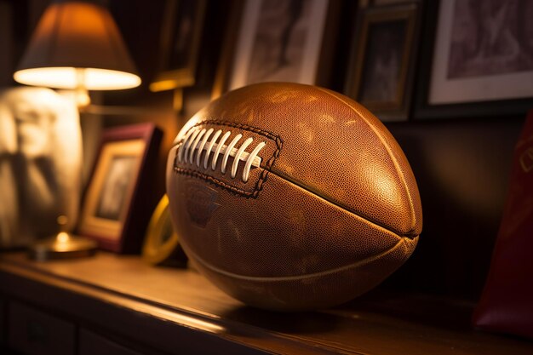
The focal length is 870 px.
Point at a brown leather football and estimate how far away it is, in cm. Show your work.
Pixel: (292, 197)
Edges: (169, 154), (417, 238)
Apparent size = sqrt((417 - 169)^2 + (238 - 154)^2) = 262 px
Physical size: about 23.0 cm
Distance from the camera = focal length * physical size / apparent size = 870 * 23.0 / 262 = 76.4 cm
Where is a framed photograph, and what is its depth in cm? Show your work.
Pixel: (120, 188)
Edges: (108, 249), (135, 125)
Apparent size = sqrt((135 - 108)^2 + (249 - 125)^2) = 127 px
Physical size: about 18.0 cm
Distance from the camera = focal length * physical size / apparent size = 870 * 18.0 / 127 = 123.3 cm
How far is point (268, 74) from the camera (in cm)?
108.0
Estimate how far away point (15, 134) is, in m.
1.166
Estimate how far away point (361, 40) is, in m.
1.001
